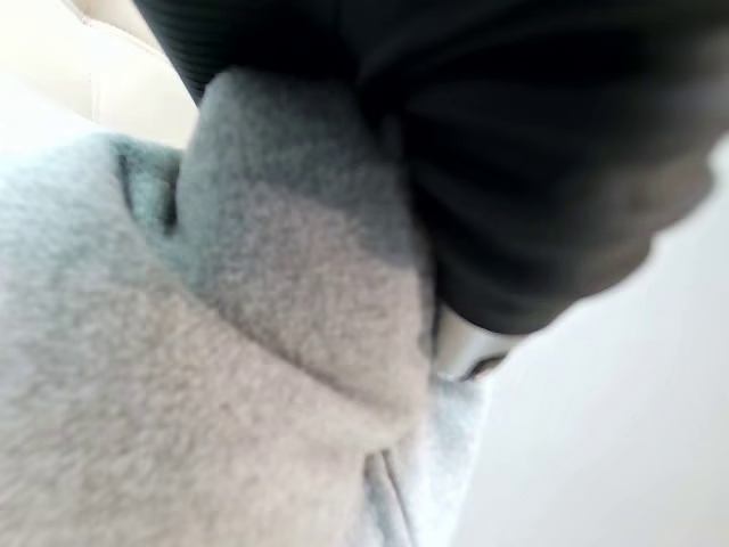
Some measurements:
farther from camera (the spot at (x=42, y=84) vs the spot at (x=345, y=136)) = spot at (x=42, y=84)
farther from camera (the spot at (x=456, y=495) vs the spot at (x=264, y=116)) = spot at (x=456, y=495)
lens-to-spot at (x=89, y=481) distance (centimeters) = 7
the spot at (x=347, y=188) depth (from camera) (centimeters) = 8
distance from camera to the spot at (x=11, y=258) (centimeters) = 7
